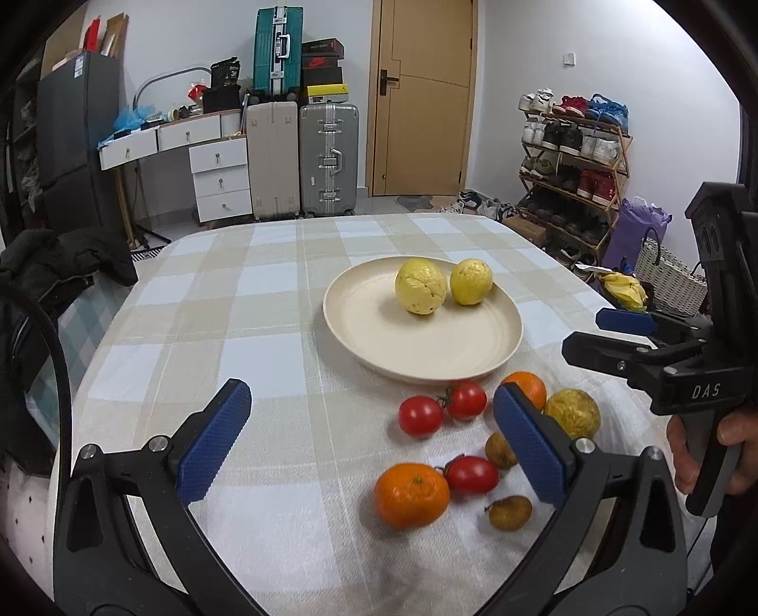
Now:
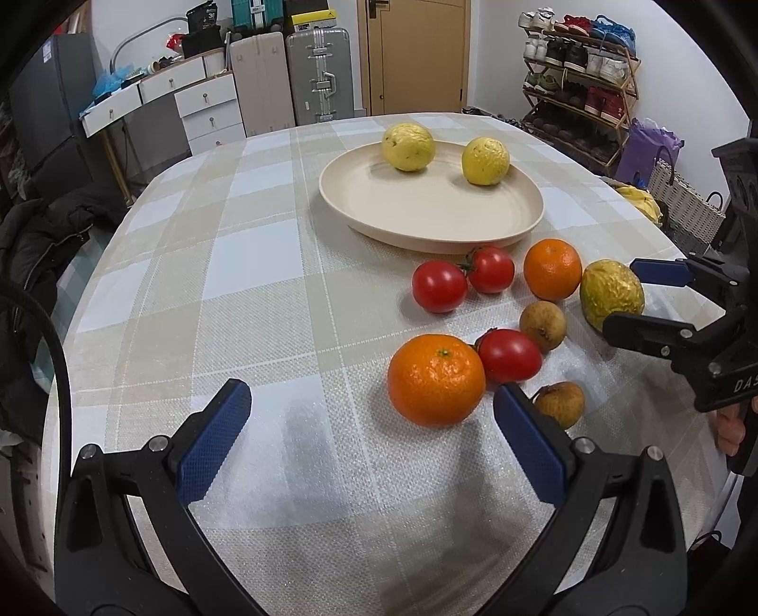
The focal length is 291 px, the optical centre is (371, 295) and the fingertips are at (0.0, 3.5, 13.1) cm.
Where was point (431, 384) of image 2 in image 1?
[406, 501]
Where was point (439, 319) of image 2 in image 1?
[419, 441]
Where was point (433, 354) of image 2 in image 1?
[410, 481]
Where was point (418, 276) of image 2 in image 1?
[403, 409]
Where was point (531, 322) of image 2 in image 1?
[494, 449]
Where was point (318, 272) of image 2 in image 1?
[319, 392]
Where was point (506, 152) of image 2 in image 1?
[489, 271]
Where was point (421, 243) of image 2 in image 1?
[408, 378]
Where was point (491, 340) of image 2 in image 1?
[458, 465]
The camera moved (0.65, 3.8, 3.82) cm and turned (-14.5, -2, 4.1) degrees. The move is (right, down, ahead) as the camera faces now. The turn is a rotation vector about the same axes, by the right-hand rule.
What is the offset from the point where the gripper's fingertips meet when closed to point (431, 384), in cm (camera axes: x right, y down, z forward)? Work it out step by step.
Match in image 1: (406, 501)
Lens distortion: too large to triangulate
Depth by eye: about 10.7 cm
Right of the camera: about 2.3 cm
Down from the camera: about 3.4 cm
From the fingertips = (right, down, depth) - fingertips = (2.3, 3.4, 10.7) - (0.0, 3.5, 13.1) = (2.3, -0.1, -2.4) cm
Would the fingertips close on that exact spot? maybe
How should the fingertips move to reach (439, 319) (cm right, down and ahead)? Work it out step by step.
Match in image 1: (419, 441)
Lens distortion: too large to triangulate
Depth by eye: about 17.1 cm
Right of the camera = (x - centre x) * depth / focal length = (439 - 371) * 17.1 / 291 = 4.0 cm
Down from the camera = (y - centre y) * depth / focal length = (319 - 295) * 17.1 / 291 = 1.4 cm
From the fingertips = (right, down, depth) - fingertips = (4.0, 1.4, 17.1) - (0.0, 3.5, 13.1) = (4.0, -2.1, 4.0) cm
Would the fingertips close on that exact spot? no
